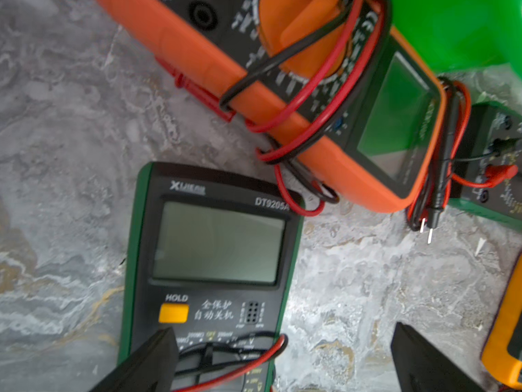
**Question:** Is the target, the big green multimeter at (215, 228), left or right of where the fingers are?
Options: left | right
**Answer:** left

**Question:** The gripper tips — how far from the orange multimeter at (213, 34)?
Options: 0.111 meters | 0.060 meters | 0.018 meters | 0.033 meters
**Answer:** 0.111 meters

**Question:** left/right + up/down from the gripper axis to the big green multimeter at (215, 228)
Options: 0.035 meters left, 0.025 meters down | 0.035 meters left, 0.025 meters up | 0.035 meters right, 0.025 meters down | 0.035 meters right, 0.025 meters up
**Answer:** 0.035 meters left, 0.025 meters up

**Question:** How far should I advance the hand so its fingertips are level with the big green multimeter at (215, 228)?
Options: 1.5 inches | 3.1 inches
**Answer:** 1.5 inches

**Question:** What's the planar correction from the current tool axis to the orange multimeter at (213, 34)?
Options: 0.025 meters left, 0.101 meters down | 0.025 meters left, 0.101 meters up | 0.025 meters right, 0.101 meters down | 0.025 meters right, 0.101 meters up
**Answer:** 0.025 meters left, 0.101 meters up

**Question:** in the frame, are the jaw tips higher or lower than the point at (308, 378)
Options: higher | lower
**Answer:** higher

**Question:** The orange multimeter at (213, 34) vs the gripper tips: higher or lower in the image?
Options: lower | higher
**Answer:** higher

